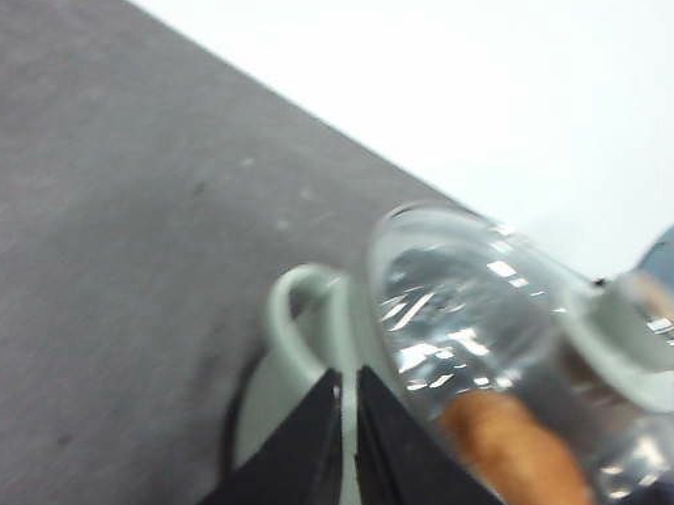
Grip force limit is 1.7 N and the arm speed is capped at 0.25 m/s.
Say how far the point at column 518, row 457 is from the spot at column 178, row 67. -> 53.2 cm
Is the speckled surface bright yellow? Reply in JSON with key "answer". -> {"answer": "no"}
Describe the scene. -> A clear, shiny container with pale green parts beside it fills the lower right, with an orange-brown shape showing in or through it. Dark gripper parts poke in at the bottom edge. Behind them is a speckled dark grey surface, with a bright white area at the upper right.
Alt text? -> A tilted, blurry close-up of a clear container and pale green items against a dark grey surface.
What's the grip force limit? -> 1.7 N
